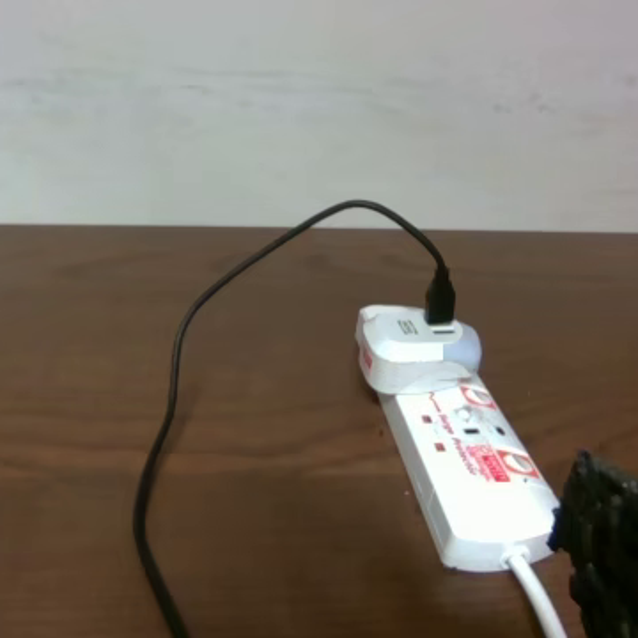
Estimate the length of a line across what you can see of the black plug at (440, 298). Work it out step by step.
Real size ≈ 3.4 cm
Edge pixels: (440, 268), (440, 325)
Size in the image = 325 − 268 = 57 px
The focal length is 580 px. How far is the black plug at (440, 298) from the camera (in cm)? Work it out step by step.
Depth = focal length × real size ÷ size in the image = 580 × 3.4 ÷ 57 = 34.6 cm
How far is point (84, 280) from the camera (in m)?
0.507
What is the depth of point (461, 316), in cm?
47.2
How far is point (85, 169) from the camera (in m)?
0.582
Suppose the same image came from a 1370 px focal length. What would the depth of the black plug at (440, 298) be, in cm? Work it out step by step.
Depth = focal length × real size ÷ size in the image = 1370 × 3.4 ÷ 57 = 81.7 cm
